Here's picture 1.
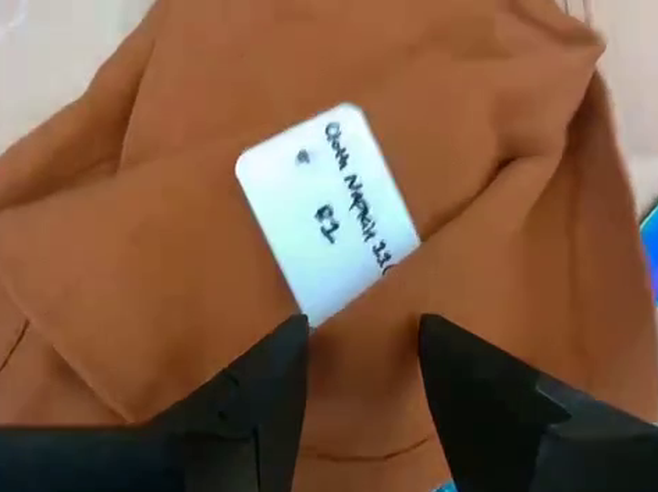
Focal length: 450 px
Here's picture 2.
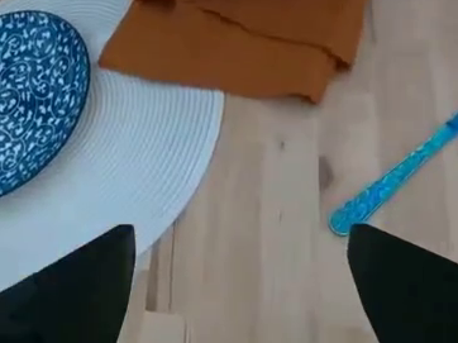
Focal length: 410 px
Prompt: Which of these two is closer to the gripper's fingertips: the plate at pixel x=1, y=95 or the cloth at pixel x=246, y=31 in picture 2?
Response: The cloth

